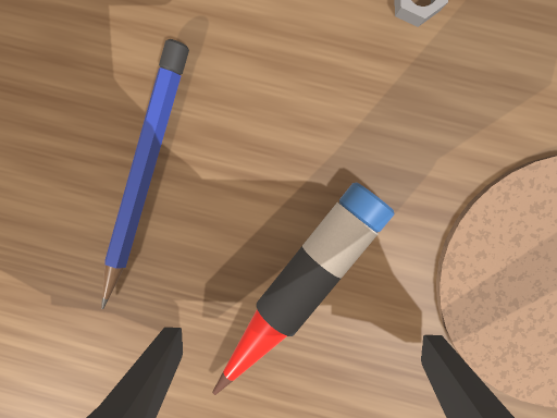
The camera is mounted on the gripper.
Next target the marker at (309, 277): what gripper-frame move gets the fingertips there in centimeters? Answer in JSON. Positive means right and up and forward. Answer: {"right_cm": 0.3, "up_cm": 3.0, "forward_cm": -0.5}
What is the lateral distance, with direction, from the gripper tips to pixel (123, 70) in centimeters? Answer in JSON. Use signs: + is right. Answer: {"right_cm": -7.0}
does the tool need to go right to center on the pencil at (144, 162)
Answer in JSON. Answer: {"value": false}
